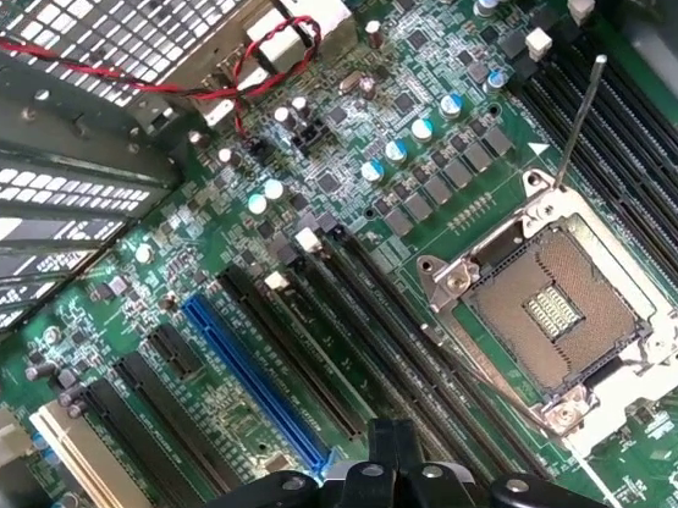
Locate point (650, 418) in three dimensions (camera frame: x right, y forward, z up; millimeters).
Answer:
(129, 194, -68)

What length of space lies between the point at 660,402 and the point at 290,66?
0.205m

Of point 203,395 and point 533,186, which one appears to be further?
point 203,395

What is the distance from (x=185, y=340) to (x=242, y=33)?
132 millimetres

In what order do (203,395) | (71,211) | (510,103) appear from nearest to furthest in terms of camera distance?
1. (71,211)
2. (510,103)
3. (203,395)

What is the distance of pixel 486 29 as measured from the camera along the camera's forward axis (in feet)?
0.641

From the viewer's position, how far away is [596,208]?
19.5 cm

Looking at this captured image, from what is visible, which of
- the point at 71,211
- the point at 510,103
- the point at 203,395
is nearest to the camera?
the point at 71,211

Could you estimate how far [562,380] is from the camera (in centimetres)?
19.6

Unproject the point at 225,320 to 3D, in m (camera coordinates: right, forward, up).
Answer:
(-0.050, 0.215, -0.030)

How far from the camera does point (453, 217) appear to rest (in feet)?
0.660

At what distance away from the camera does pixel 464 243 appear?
7.93 inches

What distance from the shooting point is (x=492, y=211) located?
0.199 meters

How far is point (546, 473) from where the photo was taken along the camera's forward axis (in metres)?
0.196

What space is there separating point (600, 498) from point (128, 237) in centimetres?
23.3

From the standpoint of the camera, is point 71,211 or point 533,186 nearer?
point 71,211

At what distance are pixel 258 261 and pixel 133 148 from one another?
0.222ft

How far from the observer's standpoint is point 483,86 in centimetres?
19.7

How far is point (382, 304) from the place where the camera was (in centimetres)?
20.5

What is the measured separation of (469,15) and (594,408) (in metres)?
0.170

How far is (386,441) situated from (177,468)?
5.59 inches

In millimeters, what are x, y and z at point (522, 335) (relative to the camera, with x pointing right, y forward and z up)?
(76, 198, -34)
